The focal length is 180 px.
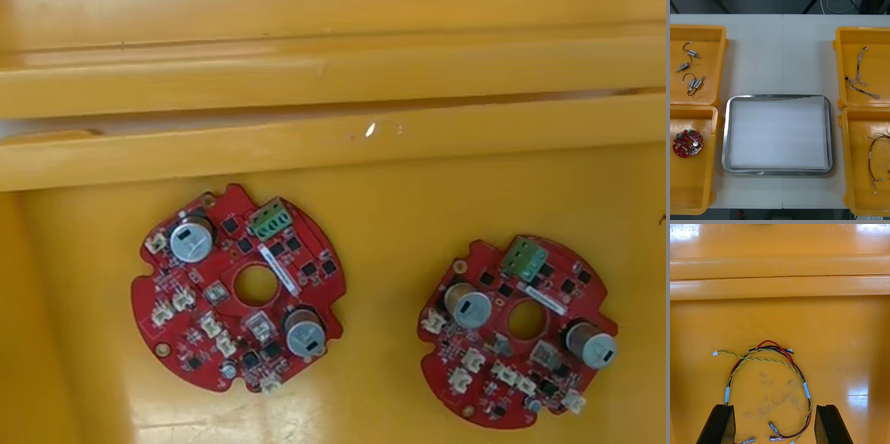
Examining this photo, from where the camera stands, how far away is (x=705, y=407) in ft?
0.786

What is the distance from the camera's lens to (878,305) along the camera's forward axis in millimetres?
205

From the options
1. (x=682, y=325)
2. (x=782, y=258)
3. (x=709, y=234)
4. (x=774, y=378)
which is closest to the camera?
(x=782, y=258)

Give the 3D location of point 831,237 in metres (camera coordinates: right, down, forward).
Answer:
(0.053, -0.101, 0.181)

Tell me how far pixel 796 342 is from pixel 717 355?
9.6 centimetres

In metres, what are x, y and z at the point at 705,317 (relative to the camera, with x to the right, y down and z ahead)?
(-0.084, -0.019, 0.203)

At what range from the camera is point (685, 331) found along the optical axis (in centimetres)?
20.7

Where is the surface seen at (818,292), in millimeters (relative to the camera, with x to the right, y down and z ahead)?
(29, -31, 136)

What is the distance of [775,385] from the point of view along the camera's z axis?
23.2 cm

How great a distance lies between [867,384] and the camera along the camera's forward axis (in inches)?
9.32

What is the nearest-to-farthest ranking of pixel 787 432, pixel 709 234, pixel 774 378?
pixel 709 234 → pixel 774 378 → pixel 787 432

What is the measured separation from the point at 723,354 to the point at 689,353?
0.041 meters

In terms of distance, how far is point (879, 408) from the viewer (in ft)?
0.817

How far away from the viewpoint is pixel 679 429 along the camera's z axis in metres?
0.250

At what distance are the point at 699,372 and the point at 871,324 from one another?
0.707ft

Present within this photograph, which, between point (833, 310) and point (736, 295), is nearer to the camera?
point (736, 295)

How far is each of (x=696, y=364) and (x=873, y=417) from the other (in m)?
0.244

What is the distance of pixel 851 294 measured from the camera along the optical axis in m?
0.137

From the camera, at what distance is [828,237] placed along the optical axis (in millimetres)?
181

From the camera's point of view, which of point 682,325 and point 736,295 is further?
point 682,325

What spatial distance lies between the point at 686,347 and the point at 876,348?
0.749 feet

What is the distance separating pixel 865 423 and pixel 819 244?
24.0cm

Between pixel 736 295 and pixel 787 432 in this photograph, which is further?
pixel 787 432
